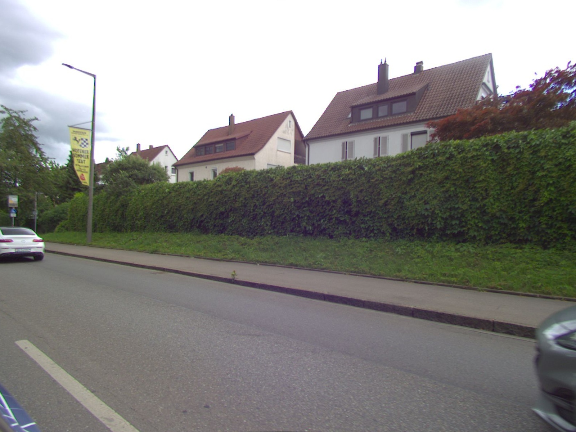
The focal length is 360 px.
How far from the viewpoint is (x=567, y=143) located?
8.69m

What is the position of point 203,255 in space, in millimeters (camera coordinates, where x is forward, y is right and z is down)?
(14835, -3499, 1574)

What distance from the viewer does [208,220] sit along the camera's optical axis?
1826 cm

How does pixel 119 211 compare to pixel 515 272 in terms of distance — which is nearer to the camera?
pixel 515 272

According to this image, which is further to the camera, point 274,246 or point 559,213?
point 274,246

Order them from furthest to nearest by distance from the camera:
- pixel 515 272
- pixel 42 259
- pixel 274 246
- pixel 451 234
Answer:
pixel 42 259, pixel 274 246, pixel 451 234, pixel 515 272

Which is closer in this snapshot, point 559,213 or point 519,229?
point 559,213

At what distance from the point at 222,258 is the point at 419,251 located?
719 centimetres

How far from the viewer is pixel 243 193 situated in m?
16.2

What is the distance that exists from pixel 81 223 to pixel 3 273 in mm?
19920

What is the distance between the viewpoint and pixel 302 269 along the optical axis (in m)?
11.0

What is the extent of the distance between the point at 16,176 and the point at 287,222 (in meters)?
38.7

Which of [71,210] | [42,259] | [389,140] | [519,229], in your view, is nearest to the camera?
[519,229]

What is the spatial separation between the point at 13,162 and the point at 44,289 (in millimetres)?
40448

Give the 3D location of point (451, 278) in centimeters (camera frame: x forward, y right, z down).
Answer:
(845, 383, 141)

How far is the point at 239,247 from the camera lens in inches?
574

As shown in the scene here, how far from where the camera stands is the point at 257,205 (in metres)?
15.6

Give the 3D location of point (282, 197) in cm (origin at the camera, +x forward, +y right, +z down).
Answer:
(1458, -22, -71)

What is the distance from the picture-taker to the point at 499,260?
8.80 metres

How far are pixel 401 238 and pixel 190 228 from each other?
40.2ft

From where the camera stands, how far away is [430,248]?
10.1 meters

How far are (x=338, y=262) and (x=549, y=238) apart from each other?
5309 mm

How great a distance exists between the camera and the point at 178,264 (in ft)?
42.6
